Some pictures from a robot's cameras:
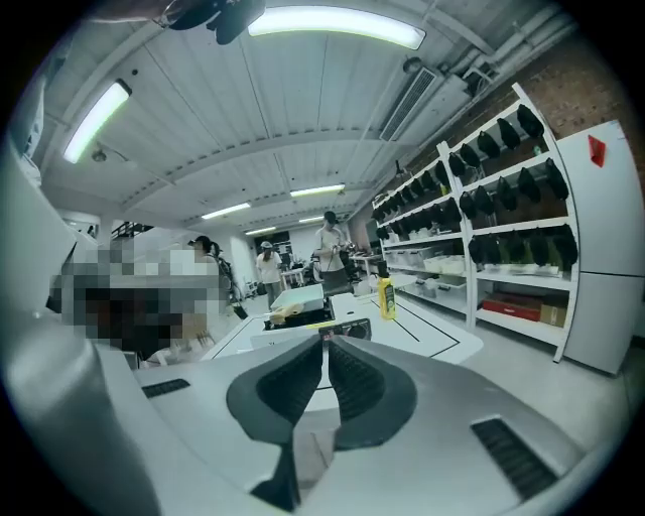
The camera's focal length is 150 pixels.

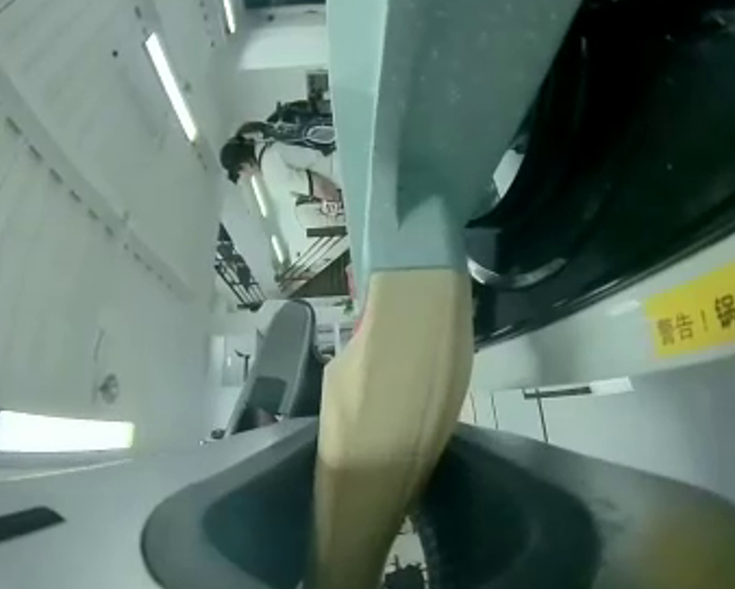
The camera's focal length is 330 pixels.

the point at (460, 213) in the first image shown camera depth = 124 centimeters
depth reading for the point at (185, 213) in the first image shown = 339 centimeters
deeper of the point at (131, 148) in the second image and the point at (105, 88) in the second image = the point at (131, 148) in the second image
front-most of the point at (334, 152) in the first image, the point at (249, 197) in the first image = the point at (334, 152) in the first image
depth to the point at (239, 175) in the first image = 275 centimeters
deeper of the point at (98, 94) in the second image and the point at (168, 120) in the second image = the point at (168, 120) in the second image
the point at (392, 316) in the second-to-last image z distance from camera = 51 centimeters
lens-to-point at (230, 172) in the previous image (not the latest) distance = 254 centimeters
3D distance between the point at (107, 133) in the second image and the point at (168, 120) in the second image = 135 centimeters
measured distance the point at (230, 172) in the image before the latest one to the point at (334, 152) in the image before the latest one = 215 centimeters
